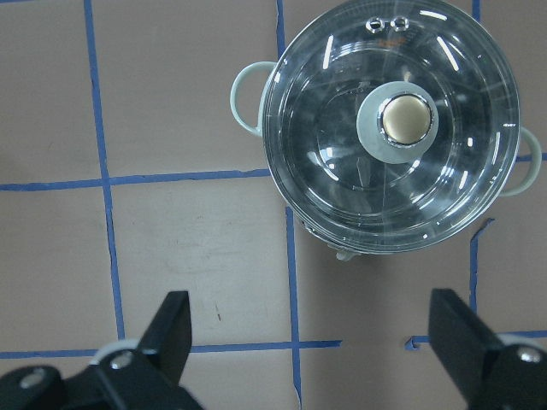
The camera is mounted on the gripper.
Measure the straight-line distance from pixel [402, 129] to pixel [272, 350].
[A] 170.1 cm
[B] 36.6 cm
[C] 78.9 cm
[D] 366.7 cm
[B] 36.6 cm
Tell me how far into the scene pixel [402, 129] sits, measured from the camera.
[A] 58.3 cm
[B] 107.9 cm
[C] 31.5 cm
[D] 17.0 cm
[C] 31.5 cm
Guess how far pixel [490, 62] is from the lens.
[A] 71.5 cm
[B] 18.8 cm
[C] 36.7 cm
[C] 36.7 cm
please estimate depth for pixel [20, 189]
[A] 53.0 cm
[B] 103.9 cm
[A] 53.0 cm
Between pixel [328, 221] and pixel [297, 109], what's the distance?
[A] 11.6 cm
[B] 3.4 cm
[C] 21.4 cm
[D] 6.3 cm
[A] 11.6 cm
